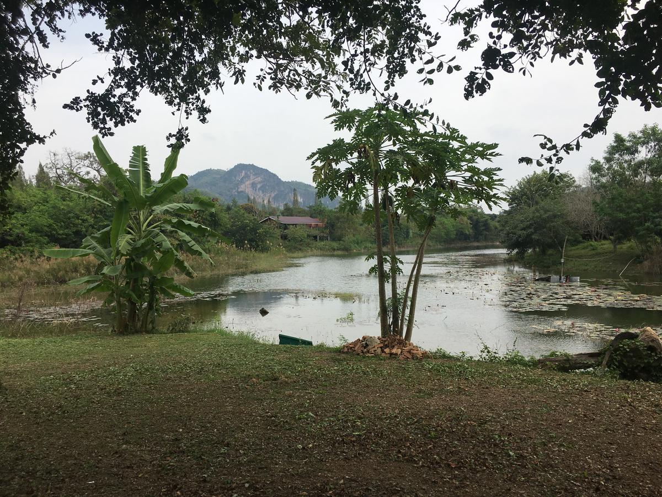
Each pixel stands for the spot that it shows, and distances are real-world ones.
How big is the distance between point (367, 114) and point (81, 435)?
447cm

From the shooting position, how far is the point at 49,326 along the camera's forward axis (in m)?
8.96

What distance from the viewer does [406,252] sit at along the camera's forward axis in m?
45.3

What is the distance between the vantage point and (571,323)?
10227 millimetres

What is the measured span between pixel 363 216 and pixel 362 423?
4318 mm

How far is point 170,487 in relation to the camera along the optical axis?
204 cm

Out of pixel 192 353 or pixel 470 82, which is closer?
pixel 470 82

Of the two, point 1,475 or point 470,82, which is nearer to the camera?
point 1,475

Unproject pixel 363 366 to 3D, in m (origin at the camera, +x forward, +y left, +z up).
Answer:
(4.67, -0.37, -1.33)

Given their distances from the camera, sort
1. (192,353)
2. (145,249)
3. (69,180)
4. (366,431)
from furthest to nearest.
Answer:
1. (69,180)
2. (145,249)
3. (192,353)
4. (366,431)

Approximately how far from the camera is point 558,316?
37.0ft

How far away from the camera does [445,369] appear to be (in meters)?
4.65

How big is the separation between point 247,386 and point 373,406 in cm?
119

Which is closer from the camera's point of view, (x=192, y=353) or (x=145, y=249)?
(x=192, y=353)

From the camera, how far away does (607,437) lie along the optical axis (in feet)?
8.70

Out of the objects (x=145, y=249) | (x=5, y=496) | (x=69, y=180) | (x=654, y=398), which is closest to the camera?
(x=5, y=496)

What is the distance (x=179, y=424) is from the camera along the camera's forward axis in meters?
2.79

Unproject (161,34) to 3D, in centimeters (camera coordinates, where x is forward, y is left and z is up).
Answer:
(380, 155, 196)

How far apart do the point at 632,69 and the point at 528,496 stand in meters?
2.33

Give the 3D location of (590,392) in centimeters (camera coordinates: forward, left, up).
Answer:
(369, -230, -128)

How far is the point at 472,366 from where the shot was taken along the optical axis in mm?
4828

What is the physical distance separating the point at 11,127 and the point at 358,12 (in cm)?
266

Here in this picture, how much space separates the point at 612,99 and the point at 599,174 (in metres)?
35.0
